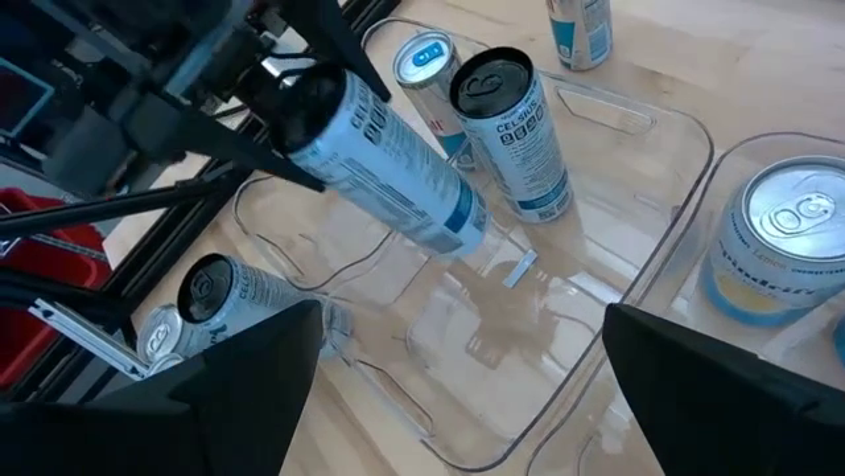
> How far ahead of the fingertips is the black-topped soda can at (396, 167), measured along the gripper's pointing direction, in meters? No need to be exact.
For the fingertips to be even with the black-topped soda can at (396, 167), the arm must advance 0.13 meters.
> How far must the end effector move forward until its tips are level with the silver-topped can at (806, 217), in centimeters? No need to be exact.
Depth-wise, along the approach, the silver-topped can at (806, 217) lies in front of the fingers by 9 centimeters.
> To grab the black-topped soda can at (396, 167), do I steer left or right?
The black-topped soda can at (396, 167) is positioned to the gripper's left.
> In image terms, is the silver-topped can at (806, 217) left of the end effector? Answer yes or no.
no
